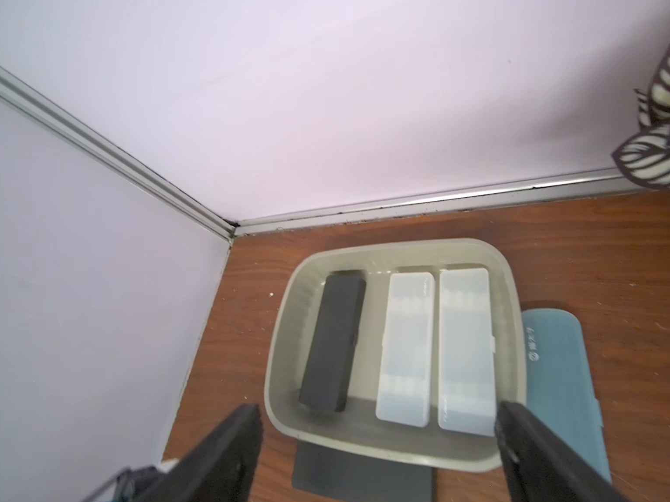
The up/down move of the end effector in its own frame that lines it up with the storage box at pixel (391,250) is 10.5cm down.
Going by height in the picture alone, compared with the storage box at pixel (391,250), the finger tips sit lower.
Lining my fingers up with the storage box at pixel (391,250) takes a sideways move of 4.1cm to the right.
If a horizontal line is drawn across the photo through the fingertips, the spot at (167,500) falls below it.
